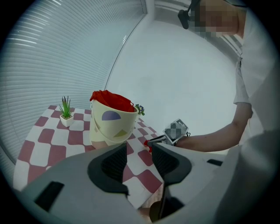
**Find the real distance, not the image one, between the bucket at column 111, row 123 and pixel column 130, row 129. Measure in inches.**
3.4in

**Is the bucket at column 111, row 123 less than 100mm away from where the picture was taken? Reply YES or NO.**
NO

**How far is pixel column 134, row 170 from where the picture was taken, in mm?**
197mm

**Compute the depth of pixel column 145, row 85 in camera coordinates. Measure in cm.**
91.2cm

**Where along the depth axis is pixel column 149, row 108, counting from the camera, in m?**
0.963m

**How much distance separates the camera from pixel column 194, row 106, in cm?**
82.7cm

